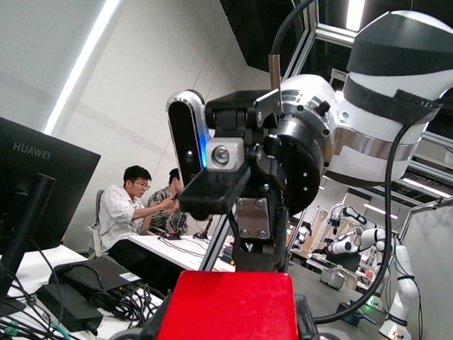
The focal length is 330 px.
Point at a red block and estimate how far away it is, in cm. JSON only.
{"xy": [229, 331], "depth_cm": 11.9}
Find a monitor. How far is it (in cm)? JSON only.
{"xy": [36, 173], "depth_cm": 80.1}
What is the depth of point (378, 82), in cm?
29.6
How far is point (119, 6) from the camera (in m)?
2.646
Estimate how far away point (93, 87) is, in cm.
267.5
